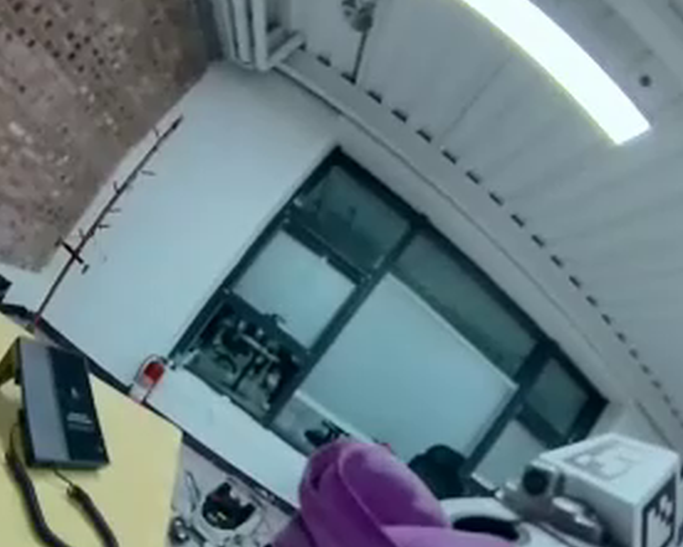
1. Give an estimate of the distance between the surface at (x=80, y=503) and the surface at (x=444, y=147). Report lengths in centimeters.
287.6 centimeters
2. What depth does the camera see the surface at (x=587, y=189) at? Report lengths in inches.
81.6 inches
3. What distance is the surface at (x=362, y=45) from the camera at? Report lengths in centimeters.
243.5 centimeters
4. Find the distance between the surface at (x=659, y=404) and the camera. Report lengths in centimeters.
277.0 centimeters
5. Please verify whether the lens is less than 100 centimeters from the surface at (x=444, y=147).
no
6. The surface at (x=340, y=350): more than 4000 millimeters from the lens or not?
no
